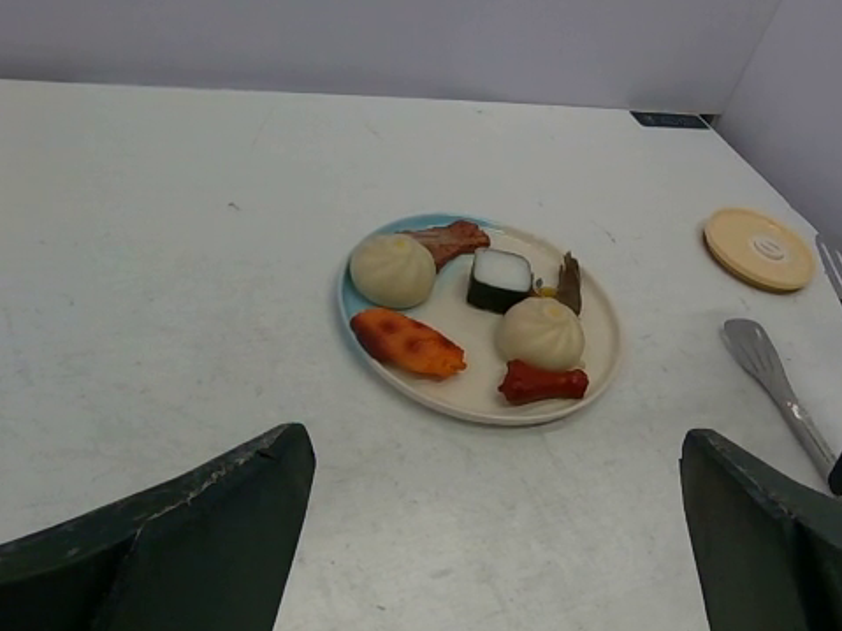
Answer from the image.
In real life, the food at (396, 340) is about 3.1 inches long.
From the lens, the plate at (470, 398) is about 17.6 inches away.
From where the picture was taken, the white dumpling at (392, 266) is about 18.1 inches away.
